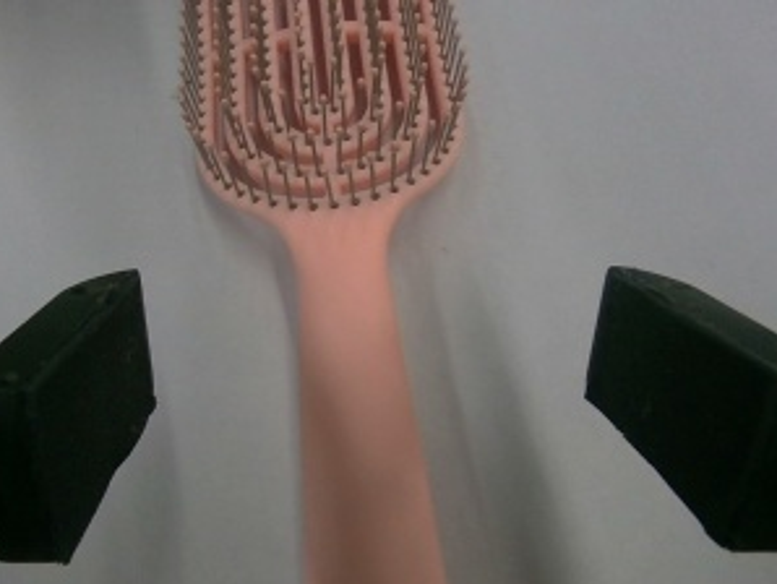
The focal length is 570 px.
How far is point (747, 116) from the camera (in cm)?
15.2
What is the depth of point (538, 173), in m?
0.151
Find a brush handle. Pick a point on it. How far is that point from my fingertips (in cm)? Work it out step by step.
Where the fingertips would meet: pixel (375, 345), depth ≈ 11.2 cm
Brush handle: pixel (374, 574), depth ≈ 8.9 cm
Forward = object depth − fingertip depth = 8.9 − 11.2 = -2.3 cm
Right of the fingertips ≈ -0.2 cm
Down from the fingertips ≈ 3.5 cm
Distance = √(forward² + right² + down²) = √((-2.3)² + (-0.2)² + 3.5²) = 4.2 cm
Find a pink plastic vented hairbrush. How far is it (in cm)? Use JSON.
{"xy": [322, 97], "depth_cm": 12.9}
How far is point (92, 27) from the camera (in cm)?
17.3
